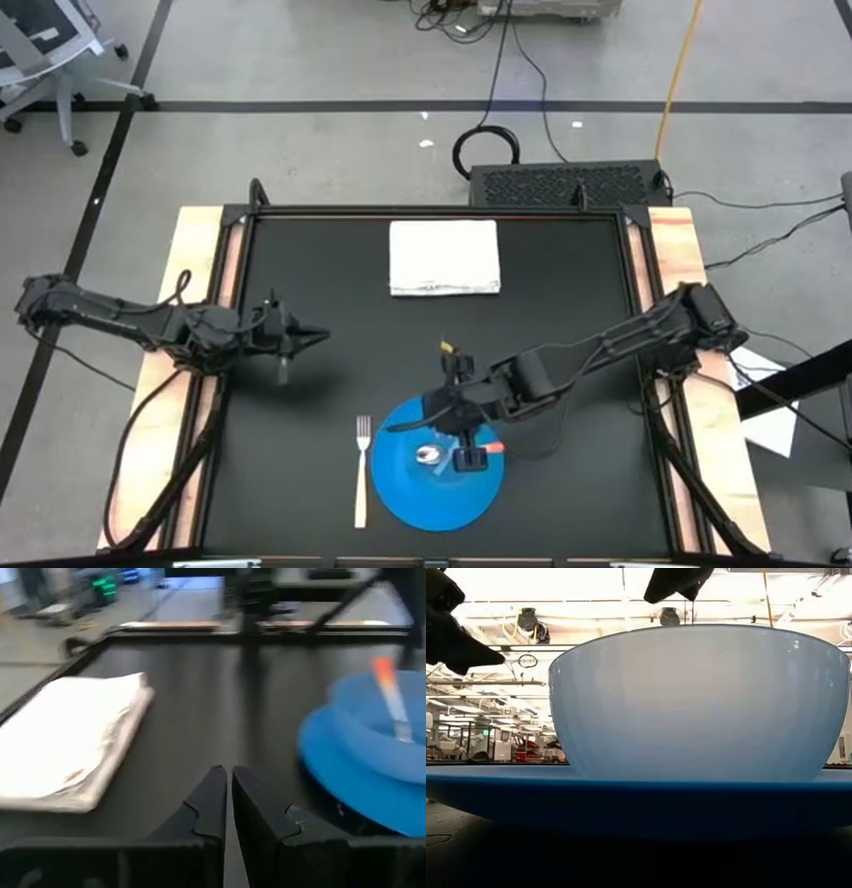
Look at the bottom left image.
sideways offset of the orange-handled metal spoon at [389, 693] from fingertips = right 22.2 centimetres
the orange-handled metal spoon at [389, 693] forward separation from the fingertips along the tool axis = 25.9 centimetres
